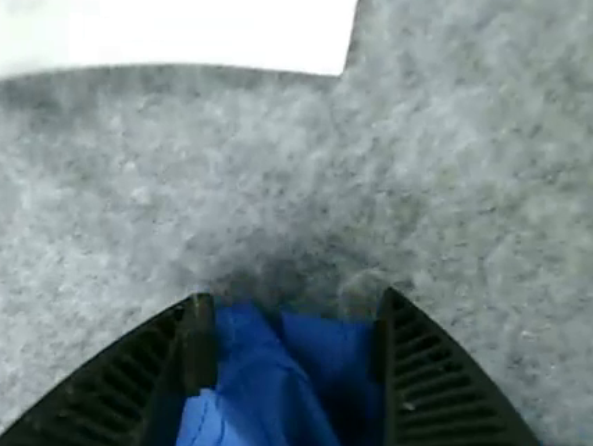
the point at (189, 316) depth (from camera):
116 millimeters
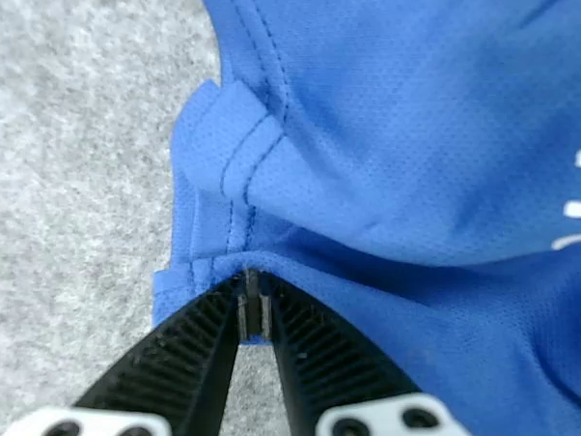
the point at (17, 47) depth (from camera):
115 millimeters
